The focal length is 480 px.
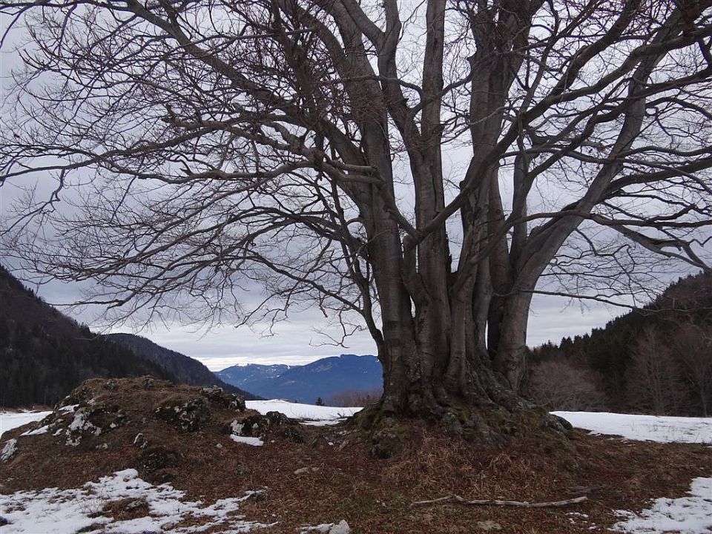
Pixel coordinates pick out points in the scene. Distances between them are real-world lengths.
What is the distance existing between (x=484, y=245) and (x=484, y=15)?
2.82 metres

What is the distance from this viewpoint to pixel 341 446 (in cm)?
584

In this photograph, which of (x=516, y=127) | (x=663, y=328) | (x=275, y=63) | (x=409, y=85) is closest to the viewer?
(x=275, y=63)

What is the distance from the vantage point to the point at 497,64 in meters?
6.51

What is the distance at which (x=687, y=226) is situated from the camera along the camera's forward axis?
504cm

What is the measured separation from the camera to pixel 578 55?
12.7 feet

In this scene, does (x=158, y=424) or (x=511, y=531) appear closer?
(x=511, y=531)

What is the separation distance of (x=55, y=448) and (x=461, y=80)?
6399 millimetres

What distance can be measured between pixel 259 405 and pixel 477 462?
749 centimetres

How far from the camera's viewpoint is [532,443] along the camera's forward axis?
17.8 ft

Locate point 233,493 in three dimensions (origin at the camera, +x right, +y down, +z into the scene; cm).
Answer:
(-117, 216, 457)

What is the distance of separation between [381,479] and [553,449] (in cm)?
204

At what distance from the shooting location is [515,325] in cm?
693

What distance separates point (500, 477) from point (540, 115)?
3411 millimetres

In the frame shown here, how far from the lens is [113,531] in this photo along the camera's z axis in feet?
12.3

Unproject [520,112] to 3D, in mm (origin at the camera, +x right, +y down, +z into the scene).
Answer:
(1369, -1289, 4000)

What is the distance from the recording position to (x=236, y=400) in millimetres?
7223

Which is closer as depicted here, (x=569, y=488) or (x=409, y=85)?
(x=569, y=488)

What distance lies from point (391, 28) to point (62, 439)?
6.60 metres

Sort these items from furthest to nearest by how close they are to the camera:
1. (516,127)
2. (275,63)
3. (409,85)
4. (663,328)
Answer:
(663,328)
(409,85)
(516,127)
(275,63)

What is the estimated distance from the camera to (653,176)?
5535 mm

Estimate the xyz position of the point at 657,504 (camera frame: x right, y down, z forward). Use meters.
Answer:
(2.64, 2.08, 4.20)

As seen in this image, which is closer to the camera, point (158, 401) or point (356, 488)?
point (356, 488)
